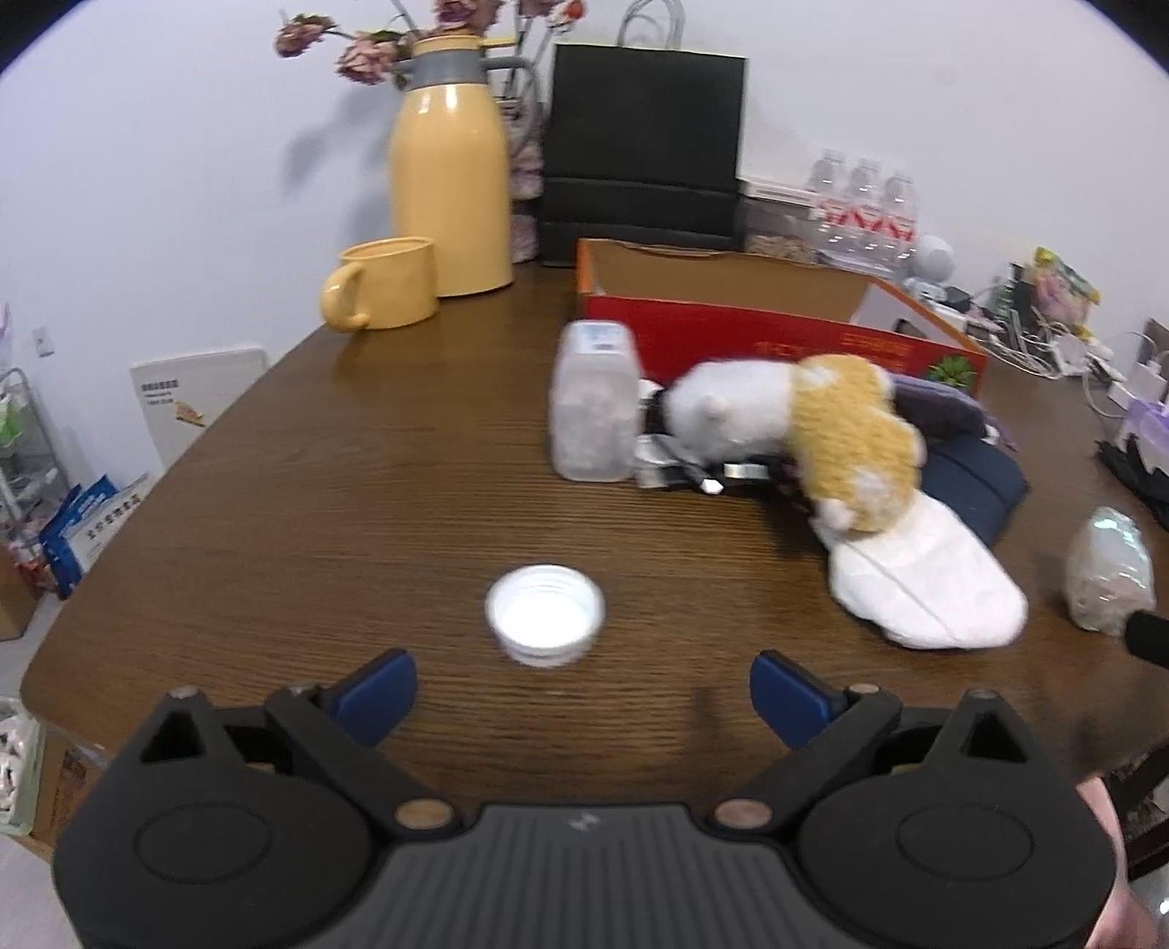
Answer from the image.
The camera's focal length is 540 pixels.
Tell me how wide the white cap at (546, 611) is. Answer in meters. 0.04 m
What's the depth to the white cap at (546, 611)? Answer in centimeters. 20 cm
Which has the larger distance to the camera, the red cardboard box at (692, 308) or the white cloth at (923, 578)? the red cardboard box
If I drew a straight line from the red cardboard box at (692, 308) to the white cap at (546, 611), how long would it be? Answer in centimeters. 23 cm
